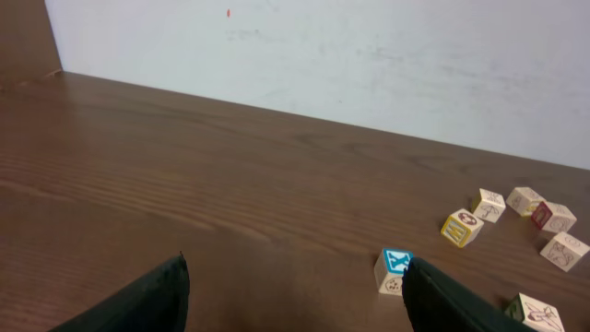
[INFO] the whitish block at <564, 250> left/right from fingers: 12.2 inches to the right
[INFO] forward gap from the gripper tips along the gripper's pointing direction to the whitish block at <564, 250>: 7.7 inches
